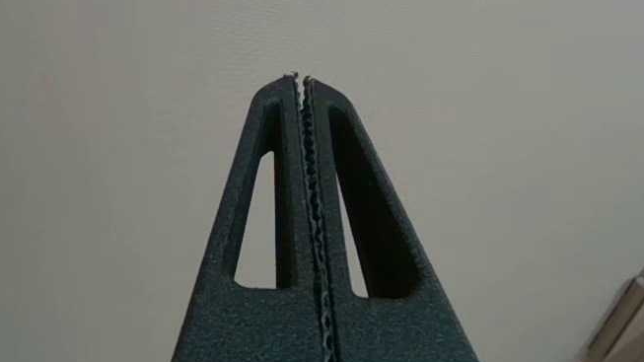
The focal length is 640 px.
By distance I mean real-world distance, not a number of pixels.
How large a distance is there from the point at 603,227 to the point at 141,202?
1.412 ft

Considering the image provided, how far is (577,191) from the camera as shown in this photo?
591 mm

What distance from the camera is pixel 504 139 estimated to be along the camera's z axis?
551mm

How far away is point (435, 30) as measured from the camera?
1.580 ft

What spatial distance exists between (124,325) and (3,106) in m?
0.305

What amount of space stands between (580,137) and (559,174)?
4.0 cm

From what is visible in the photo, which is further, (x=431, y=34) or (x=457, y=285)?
(x=457, y=285)

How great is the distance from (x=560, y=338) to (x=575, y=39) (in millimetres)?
378

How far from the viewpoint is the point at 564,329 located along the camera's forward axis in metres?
0.727

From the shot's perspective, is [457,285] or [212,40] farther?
[457,285]

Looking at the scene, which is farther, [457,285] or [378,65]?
[457,285]

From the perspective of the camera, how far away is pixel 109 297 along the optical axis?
0.674 m

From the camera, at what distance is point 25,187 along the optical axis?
566mm

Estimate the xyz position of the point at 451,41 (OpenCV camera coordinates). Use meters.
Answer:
(0.097, -0.107, 0.488)

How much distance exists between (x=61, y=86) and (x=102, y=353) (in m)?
0.380

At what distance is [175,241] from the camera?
62.1cm

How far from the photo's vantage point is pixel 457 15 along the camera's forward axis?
1.554 feet

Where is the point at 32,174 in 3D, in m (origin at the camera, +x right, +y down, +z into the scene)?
(-0.270, -0.006, 0.555)

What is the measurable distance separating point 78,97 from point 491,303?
468 mm

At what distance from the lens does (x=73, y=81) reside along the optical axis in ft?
1.620

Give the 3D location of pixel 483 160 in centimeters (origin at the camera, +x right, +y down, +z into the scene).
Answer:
(13.7, -1.9, 56.5)
